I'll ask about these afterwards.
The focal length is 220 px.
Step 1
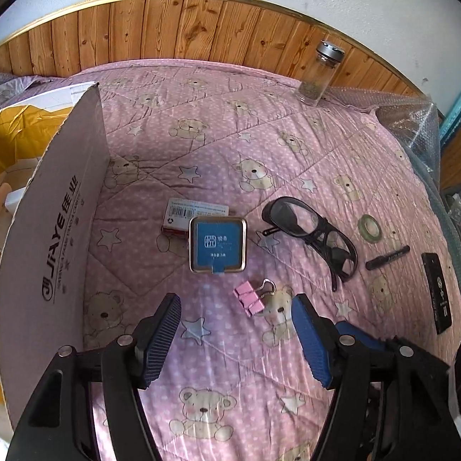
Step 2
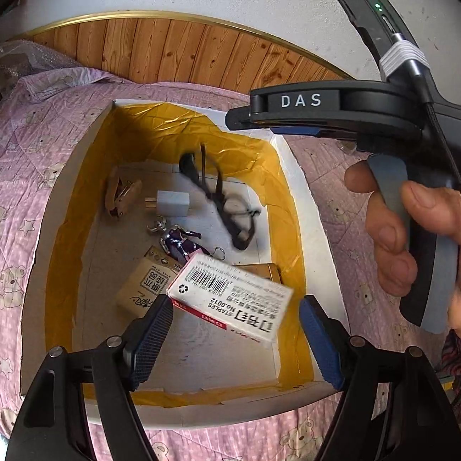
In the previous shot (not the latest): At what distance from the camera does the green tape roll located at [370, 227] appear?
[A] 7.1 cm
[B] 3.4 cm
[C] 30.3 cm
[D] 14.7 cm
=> [C] 30.3 cm
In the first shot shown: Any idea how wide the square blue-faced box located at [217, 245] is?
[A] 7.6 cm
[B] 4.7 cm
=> [B] 4.7 cm
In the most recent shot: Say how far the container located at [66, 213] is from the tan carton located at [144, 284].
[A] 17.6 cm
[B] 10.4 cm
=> [B] 10.4 cm
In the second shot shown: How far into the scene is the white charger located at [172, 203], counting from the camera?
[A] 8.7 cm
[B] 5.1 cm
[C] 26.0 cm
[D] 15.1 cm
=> [C] 26.0 cm
